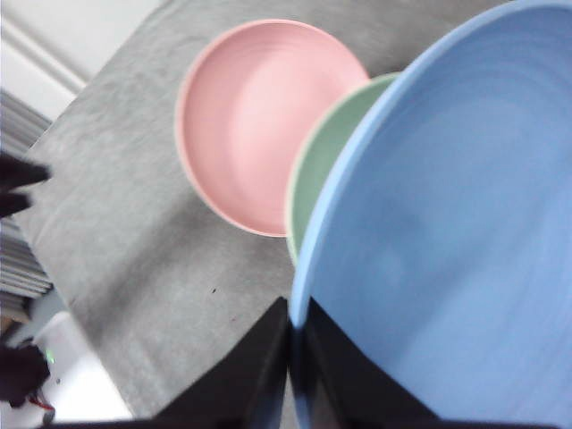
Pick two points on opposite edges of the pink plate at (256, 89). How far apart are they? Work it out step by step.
True span ≈ 18.6 cm
Opposite edges: (209, 204), (306, 24)
Span in the image = √((306 - 209)² + (204 - 24)²) = 204 px
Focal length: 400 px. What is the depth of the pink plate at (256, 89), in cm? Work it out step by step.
Distance from the camera = focal length · true span / span in the image = 400 · 18.6 / 204 = 36.5 cm
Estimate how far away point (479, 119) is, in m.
0.147
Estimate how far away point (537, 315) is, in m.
0.183
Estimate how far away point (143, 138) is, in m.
0.605
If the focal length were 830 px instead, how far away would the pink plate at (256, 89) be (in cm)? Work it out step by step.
Distance from the camera = focal length · true span / span in the image = 830 · 18.6 / 204 = 75.7 cm
